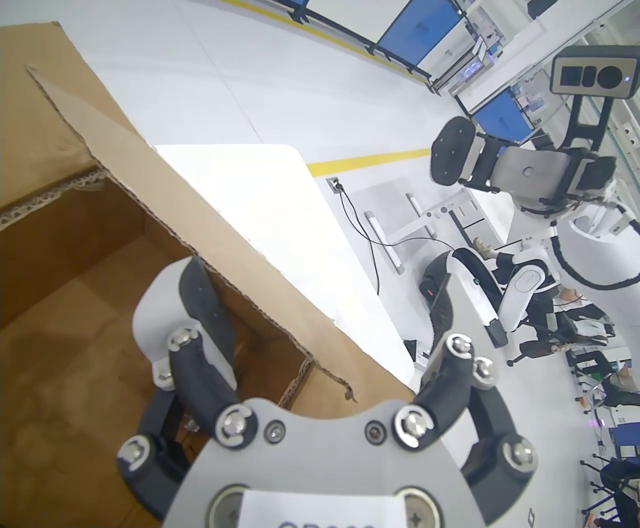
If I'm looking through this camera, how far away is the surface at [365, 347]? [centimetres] The depth is 47.8 centimeters.
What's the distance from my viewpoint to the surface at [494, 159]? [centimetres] The camera is 21.5 centimeters from the surface at [494, 159].
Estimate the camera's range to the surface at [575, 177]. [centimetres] Approximately 17.1 centimeters.
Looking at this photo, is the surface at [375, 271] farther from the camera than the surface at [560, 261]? Yes.
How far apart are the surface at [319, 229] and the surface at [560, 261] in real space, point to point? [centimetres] It comes to 38.5 centimeters.
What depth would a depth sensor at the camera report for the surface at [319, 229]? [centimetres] I'd estimate 51.2 centimeters.
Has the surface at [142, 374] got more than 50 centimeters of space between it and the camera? No.
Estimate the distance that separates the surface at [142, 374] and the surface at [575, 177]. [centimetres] Estimated: 45.3 centimeters.
